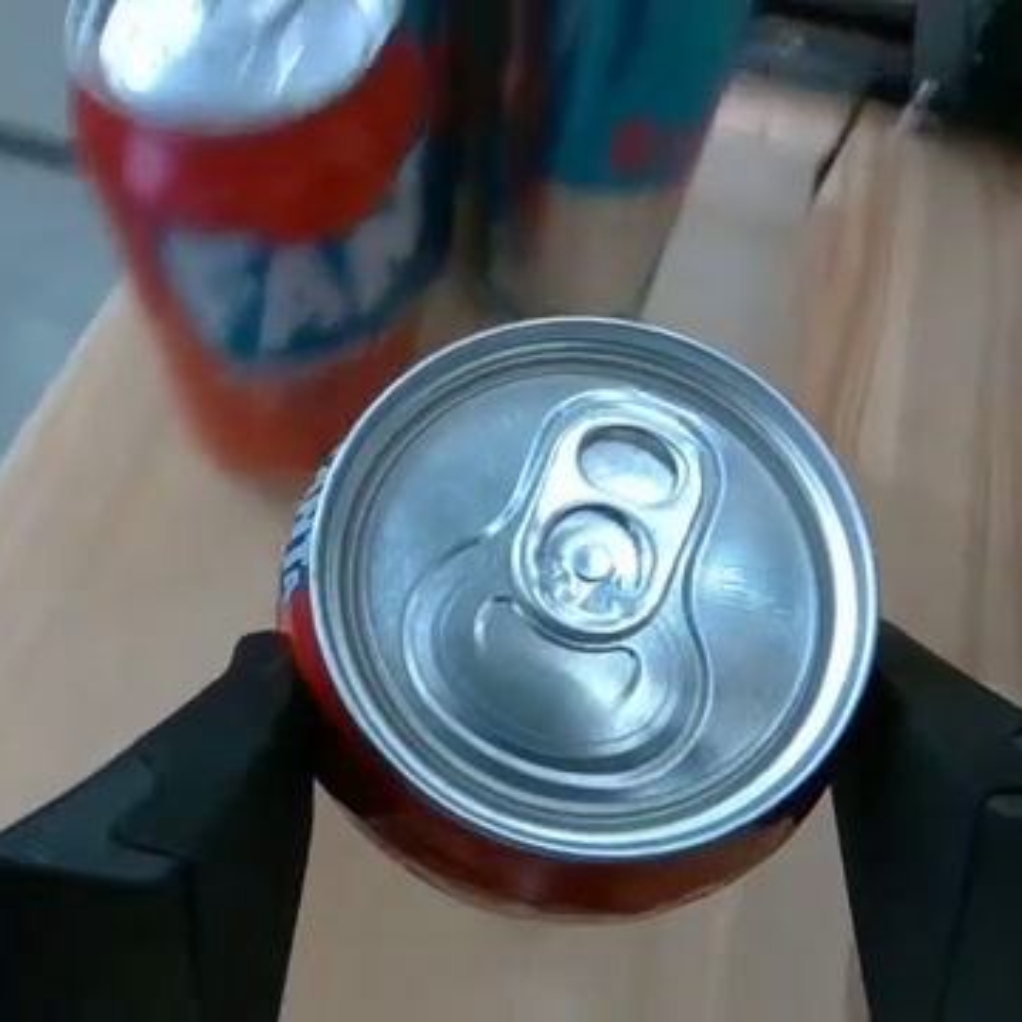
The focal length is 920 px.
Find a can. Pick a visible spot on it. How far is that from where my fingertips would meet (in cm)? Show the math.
Where the fingertips would meet: at (520, 679), depth ≈ 11.0 cm
Can: at (577, 594), depth ≈ 8.6 cm
Ahead = object depth - fingertip depth = 8.6 - 11.0 = -2.4 cm
Right of the fingertips ≈ 0.3 cm
Down from the fingertips ≈ -1.2 cm
Total distance = √(ahead² + right² + down²) = √((-2.4)² + 0.3² + (-1.2)²) = 2.7 cm
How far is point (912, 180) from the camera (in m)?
0.509
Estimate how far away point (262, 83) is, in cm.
14.4
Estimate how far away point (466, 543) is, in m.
0.088
